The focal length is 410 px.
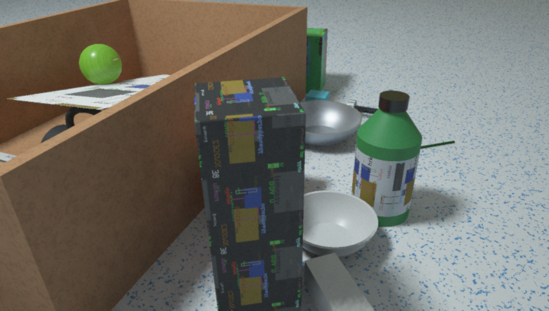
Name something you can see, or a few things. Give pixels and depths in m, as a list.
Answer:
- bowl (336, 223): 0.463 m
- box (253, 190): 0.281 m
- bottle (387, 159): 0.421 m

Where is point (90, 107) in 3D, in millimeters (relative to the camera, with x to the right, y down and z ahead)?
(-217, -56, 484)

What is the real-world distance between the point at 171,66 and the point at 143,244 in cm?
57.4

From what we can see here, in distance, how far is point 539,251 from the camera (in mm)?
425

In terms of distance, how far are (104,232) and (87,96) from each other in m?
0.301

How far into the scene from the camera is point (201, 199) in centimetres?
49.1

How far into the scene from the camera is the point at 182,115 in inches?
16.57

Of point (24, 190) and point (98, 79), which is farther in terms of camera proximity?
point (98, 79)

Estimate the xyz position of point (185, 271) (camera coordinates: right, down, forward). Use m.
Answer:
(-0.089, 0.116, 0.409)

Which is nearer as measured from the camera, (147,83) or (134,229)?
(134,229)

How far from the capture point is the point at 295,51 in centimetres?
71.3

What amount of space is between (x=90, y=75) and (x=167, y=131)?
348mm

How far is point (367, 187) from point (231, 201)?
0.211 m

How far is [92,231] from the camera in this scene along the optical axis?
0.331m

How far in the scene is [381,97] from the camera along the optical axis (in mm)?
417

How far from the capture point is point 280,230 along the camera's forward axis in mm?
302

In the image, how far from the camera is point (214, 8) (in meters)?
0.787

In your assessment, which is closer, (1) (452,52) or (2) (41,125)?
(2) (41,125)
